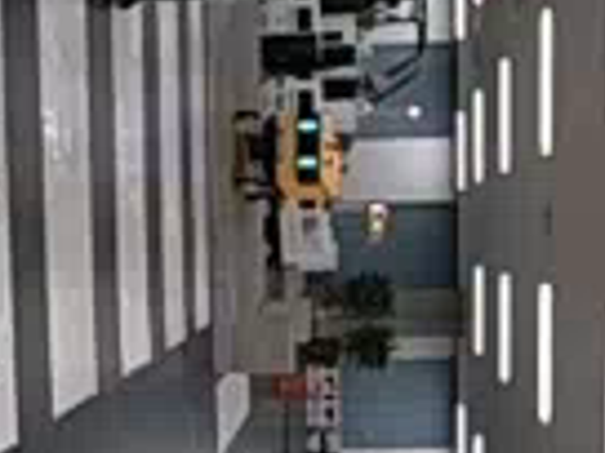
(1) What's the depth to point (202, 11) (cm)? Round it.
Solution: 618cm.
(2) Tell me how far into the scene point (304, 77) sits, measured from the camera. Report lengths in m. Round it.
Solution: 9.15m.
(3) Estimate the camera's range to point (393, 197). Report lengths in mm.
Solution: 10060mm.
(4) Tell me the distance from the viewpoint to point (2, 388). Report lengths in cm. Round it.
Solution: 261cm.
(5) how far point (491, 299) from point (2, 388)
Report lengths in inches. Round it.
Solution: 274in.
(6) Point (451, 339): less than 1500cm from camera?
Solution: Yes.
